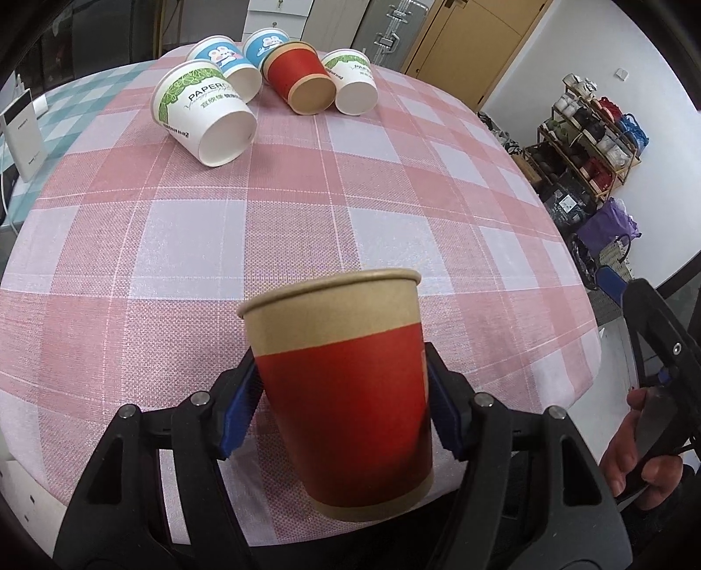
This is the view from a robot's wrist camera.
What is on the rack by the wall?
Shoes.

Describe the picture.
A black gripper holds a red and tan paper cup over a table with a pink and white checked cloth, with more paper cups at the far side and a shoe rack in the background.

Next: the spot at pixel (407, 165) or the spot at pixel (386, 469), which is closer to the camera?
It's the spot at pixel (386, 469).

Say whether the spot at pixel (264, 436) is located less than 0.2 m from the camera that shot this.
Yes.

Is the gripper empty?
No, it's holding a cup.

Is it the case that the red cup seen at (346, 395) lies farther from the camera than the spot at pixel (229, 314)?
No.

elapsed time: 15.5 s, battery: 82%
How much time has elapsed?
15.5 s

